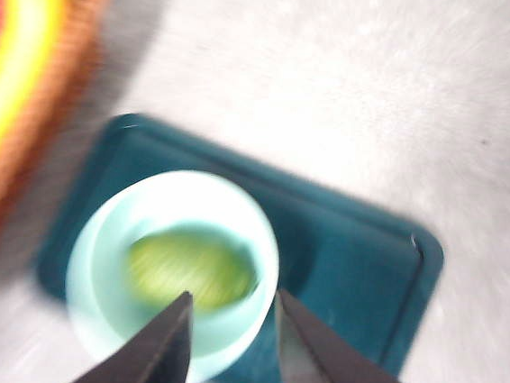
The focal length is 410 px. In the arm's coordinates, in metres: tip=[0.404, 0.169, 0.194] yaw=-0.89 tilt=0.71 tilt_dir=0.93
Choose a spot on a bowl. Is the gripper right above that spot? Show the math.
Bowl: pixel (88, 294)
Spot straight below the gripper: (282, 324)
Gap right in the image ≈ -0.110 m
Gap up in the image ≈ 0.016 m
Image right, in the arm's axes = (cos(yaw), sin(yaw)) = (cos(-0.89), sin(-0.89)) = (0.629, -0.777)
Image up, in the arm's axes = (-sin(yaw), cos(yaw)) = (0.777, 0.629)
Move = gap right × image right + gap up × image up = -0.110 × (0.629, -0.777) + 0.016 × (0.777, 0.629) = (-0.057, 0.096) m
Goal = tip + move = (0.404, 0.169) + (-0.057, 0.096) = (0.347, 0.265) m
Length of the move = √((-0.057)² + 0.096²) = 0.112 m
Lined up (within 0.02 m)? 0.112 ≥ 0.02, so no
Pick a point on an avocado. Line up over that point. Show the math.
Avocado: pixel (191, 269)
Spot straight below the gripper: (282, 324)
Gap right in the image ≈ -0.047 m
Gap up in the image ≈ 0.029 m
Image right, in the arm's axes = (cos(yaw), sin(yaw)) = (cos(-0.89), sin(-0.89)) = (0.629, -0.777)
Image up, in the arm's axes = (-sin(yaw), cos(yaw)) = (0.777, 0.629)
Move = gap right × image right + gap up × image up = -0.047 × (0.629, -0.777) + 0.029 × (0.777, 0.629) = (-0.007, 0.055) m
Goal = tip + move = (0.404, 0.169) + (-0.007, 0.055) = (0.397, 0.224) m
Length of the move = √((-0.007)² + 0.055²) = 0.055 m
Lined up to begin with (within 0.02 m)? 0.055 ≥ 0.02, so no
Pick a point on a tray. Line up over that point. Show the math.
Tray: pixel (360, 263)
Spot straight below the gripper: (282, 324)
Gap right in the image ≈ 0.055 m
Gap up in the image ≈ 0.041 m
Image right, in the arm's axes = (cos(yaw), sin(yaw)) = (cos(-0.89), sin(-0.89)) = (0.629, -0.777)
Image up, in the arm's axes = (-sin(yaw), cos(yaw)) = (0.777, 0.629)
Move = gap right × image right + gap up × image up = 0.055 × (0.629, -0.777) + 0.041 × (0.777, 0.629) = (0.066, -0.017) m
Goal = tip + move = (0.404, 0.169) + (0.066, -0.017) = (0.470, 0.152) m
Length of the move = √(0.066² + (-0.017)²) = 0.068 m
Lined up to begin with (within 0.02 m)? 0.068 ≥ 0.02, so no
